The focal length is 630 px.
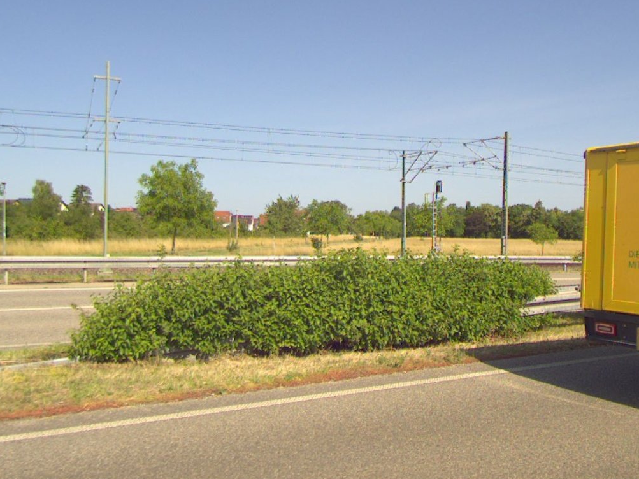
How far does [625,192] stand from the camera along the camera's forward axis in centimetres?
452

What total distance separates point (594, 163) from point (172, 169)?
4087 centimetres

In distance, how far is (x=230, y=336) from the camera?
8.05 meters

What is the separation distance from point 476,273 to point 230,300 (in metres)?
4.15

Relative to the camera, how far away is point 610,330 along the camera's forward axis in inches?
183

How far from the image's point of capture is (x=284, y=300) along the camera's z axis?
8.28m

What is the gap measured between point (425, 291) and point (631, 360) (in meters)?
4.59

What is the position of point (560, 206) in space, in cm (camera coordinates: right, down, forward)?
(190, -25, 500)

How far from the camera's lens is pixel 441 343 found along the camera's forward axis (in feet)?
26.2

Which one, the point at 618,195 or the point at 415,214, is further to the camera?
the point at 415,214

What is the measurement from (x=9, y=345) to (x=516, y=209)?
656 centimetres

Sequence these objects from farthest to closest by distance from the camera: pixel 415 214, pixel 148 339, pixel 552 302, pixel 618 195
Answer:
1. pixel 415 214
2. pixel 148 339
3. pixel 552 302
4. pixel 618 195

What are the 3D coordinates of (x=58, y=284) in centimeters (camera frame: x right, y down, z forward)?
(-670, 110, 1594)

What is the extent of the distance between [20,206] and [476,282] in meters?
61.8

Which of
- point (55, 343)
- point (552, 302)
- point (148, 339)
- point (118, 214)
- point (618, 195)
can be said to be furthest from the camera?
point (118, 214)

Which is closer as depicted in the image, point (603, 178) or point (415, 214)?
point (603, 178)

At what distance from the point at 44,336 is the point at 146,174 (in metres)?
34.2

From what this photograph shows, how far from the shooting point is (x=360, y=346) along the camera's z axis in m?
8.60

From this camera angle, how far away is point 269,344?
8.03 metres

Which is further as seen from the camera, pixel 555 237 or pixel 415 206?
pixel 415 206

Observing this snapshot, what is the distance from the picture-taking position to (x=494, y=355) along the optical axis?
24.4ft

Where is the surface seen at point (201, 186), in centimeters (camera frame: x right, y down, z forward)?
(-857, -363, 4491)

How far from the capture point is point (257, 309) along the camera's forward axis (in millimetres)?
8106
